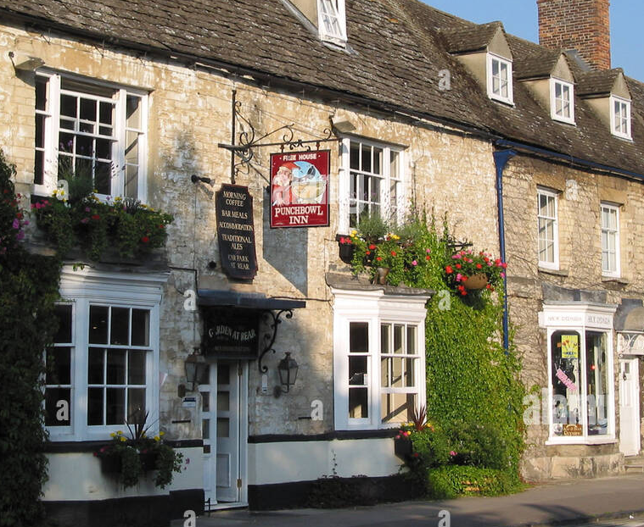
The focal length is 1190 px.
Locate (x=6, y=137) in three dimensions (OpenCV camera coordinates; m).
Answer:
(-3.80, -1.52, 14.29)

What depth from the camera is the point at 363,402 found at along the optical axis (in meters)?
19.1

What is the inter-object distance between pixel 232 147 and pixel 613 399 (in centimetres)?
1178

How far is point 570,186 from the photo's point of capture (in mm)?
24436

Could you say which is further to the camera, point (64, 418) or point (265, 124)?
point (265, 124)

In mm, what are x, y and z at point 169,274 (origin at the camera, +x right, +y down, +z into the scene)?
(-2040, 152, 15926)

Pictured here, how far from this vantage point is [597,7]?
3160 cm

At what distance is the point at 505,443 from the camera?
68.2 feet

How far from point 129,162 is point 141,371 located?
2780 millimetres

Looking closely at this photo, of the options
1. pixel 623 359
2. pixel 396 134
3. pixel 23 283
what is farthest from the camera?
pixel 623 359

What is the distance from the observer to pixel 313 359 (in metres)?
18.2

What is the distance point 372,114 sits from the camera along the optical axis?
1958 centimetres

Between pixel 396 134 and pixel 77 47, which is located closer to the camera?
pixel 77 47

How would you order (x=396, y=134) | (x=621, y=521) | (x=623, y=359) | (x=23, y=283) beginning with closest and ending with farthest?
1. (x=23, y=283)
2. (x=621, y=521)
3. (x=396, y=134)
4. (x=623, y=359)

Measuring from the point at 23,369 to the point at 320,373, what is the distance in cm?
568

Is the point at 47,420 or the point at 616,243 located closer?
the point at 47,420

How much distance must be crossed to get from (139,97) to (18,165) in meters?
2.28

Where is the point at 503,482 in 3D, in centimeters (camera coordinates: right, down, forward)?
(309, 373, 2042)

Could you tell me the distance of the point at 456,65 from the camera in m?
24.0

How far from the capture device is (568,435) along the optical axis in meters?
23.6

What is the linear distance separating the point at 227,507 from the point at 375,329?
382cm

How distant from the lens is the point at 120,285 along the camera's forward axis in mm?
15271

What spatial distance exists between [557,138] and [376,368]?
26.2 ft
